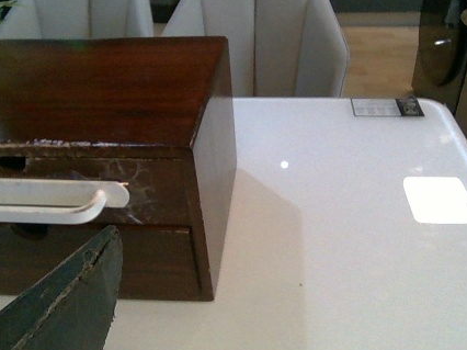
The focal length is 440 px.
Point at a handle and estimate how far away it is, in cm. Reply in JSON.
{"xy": [16, 199], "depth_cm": 39.7}
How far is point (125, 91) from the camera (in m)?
0.45
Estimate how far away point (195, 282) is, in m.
0.46
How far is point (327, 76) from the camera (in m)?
1.13
